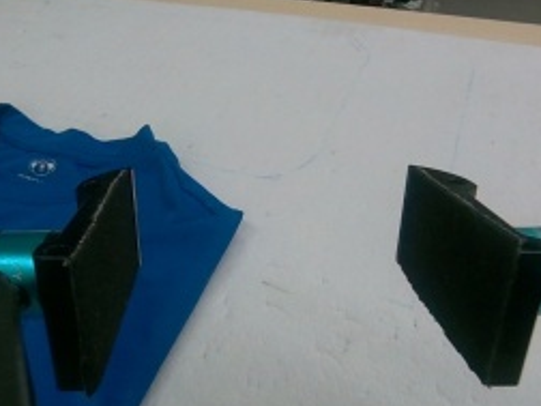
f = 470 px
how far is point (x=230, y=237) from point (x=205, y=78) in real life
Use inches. 6.5in.
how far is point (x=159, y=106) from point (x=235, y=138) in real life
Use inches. 2.7in.
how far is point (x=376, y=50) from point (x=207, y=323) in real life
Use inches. 10.0in.
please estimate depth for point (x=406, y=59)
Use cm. 34.9cm.
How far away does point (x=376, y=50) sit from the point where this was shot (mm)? 360mm.
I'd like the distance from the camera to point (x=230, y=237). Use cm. 22.4cm.
